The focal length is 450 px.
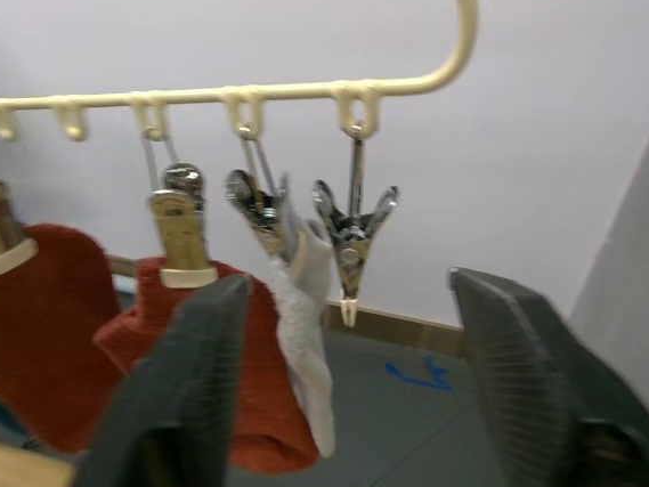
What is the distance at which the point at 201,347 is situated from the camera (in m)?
0.070

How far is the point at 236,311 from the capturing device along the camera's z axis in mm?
85

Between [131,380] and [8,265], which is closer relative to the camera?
[131,380]

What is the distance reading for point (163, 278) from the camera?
0.209 metres

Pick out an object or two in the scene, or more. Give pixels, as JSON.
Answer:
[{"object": "end clip", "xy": [353, 233]}]

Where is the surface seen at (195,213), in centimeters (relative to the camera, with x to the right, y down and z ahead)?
(-5.7, -1.3, 19.3)

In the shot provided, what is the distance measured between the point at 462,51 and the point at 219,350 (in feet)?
0.483

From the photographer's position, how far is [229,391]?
7.6 cm

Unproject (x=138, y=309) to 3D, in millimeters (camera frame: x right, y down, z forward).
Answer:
(-94, 33, 221)

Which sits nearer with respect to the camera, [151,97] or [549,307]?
[549,307]

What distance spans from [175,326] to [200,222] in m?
0.125

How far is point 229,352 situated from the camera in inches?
3.03

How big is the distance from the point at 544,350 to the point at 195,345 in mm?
54

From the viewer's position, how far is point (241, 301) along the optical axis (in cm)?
9.1

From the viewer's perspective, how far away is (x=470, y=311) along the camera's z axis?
0.092m

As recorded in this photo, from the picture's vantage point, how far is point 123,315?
227mm
